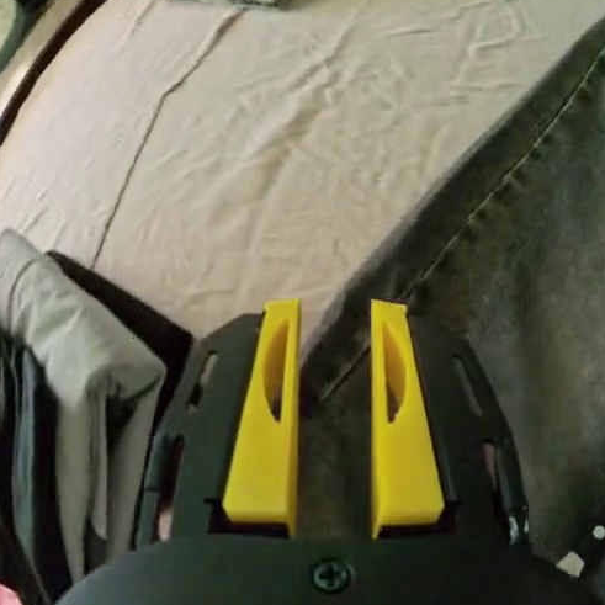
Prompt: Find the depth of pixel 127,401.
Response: 10.0 in

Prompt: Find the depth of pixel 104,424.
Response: 8.8 in

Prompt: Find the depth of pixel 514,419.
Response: 8.5 in

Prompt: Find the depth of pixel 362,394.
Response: 10.1 in

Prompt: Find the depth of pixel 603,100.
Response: 8.5 in

